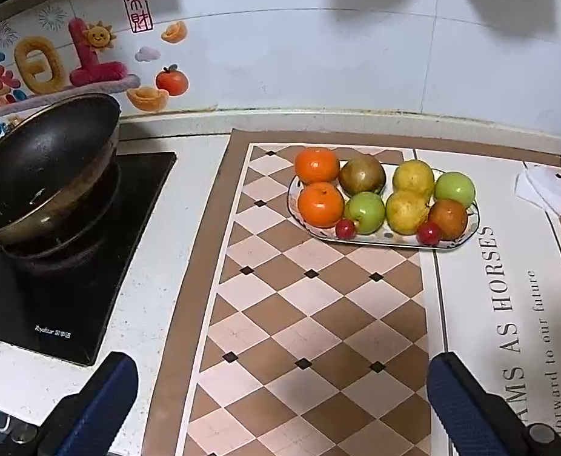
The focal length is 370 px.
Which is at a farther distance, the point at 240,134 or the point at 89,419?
the point at 240,134

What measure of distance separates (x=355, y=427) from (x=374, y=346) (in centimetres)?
9.8

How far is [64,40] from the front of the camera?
54.9 cm

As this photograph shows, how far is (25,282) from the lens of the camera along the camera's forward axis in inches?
19.43

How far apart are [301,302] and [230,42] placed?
16.86 inches

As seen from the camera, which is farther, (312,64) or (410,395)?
(312,64)

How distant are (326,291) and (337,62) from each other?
37.4cm

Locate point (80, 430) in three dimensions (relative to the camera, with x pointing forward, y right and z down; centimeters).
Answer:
(7.3, -5.0, 5.0)

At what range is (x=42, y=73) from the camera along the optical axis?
23.80 inches

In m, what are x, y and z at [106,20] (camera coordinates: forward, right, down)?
(0.526, -0.302, -0.366)

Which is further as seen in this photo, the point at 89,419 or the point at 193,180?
the point at 193,180

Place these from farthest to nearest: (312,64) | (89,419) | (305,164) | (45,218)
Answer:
1. (312,64)
2. (305,164)
3. (45,218)
4. (89,419)

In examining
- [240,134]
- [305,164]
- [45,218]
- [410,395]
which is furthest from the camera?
[240,134]

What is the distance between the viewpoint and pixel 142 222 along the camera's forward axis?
0.56 metres

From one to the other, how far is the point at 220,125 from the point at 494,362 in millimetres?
596

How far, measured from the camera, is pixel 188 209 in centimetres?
56.9

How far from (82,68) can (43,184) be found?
9.41 inches

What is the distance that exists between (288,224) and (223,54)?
0.31 metres

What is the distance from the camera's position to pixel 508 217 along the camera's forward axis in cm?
51.4

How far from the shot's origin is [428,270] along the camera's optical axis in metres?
0.47

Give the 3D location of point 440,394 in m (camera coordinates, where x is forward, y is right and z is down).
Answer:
(0.102, 0.051, 0.052)

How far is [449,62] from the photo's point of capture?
1.750 ft

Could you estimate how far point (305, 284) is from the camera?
0.47 m
